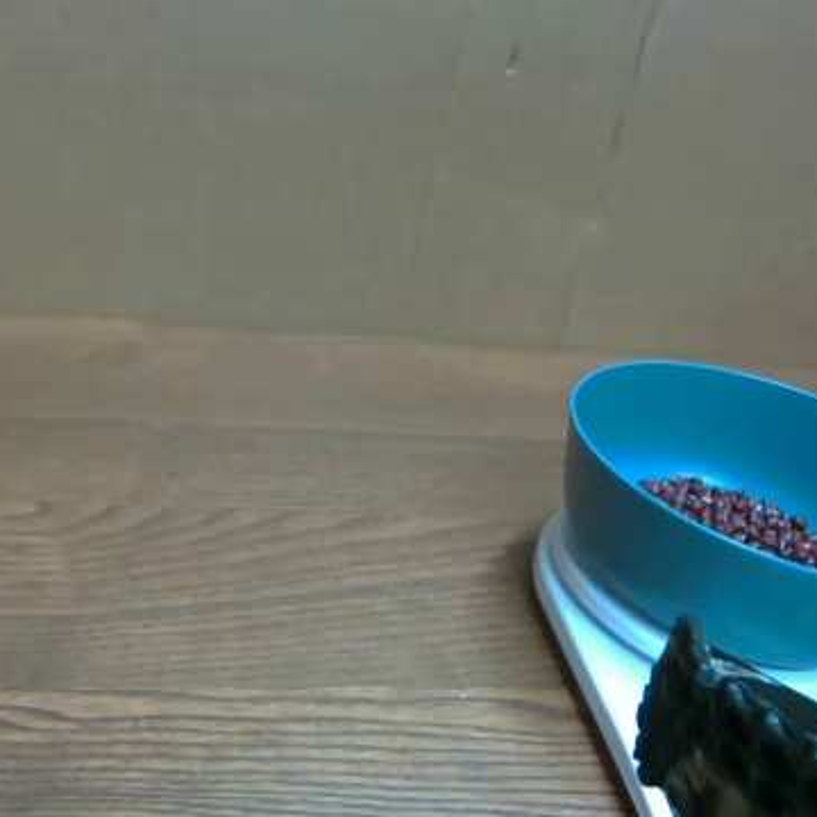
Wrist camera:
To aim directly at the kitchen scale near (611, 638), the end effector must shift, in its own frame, down.
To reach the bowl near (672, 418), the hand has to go right.
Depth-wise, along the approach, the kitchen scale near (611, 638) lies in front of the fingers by 6.6 inches.
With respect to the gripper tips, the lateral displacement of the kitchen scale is 5.1 inches right.
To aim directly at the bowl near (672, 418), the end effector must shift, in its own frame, down.
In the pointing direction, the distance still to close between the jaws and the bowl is 11.0 inches.
